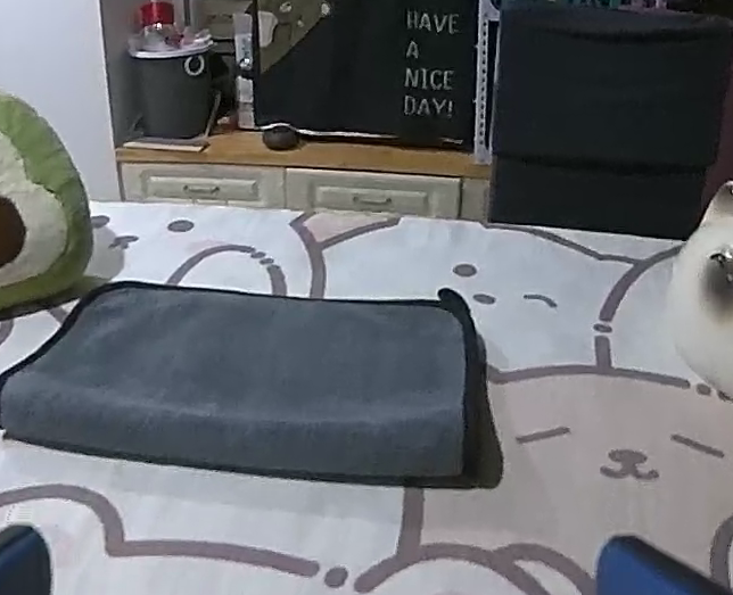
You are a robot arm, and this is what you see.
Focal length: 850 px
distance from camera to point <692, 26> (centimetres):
120
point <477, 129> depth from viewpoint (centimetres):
224
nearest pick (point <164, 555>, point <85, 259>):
point <164, 555>
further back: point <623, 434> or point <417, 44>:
point <417, 44>
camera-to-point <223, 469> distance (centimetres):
47
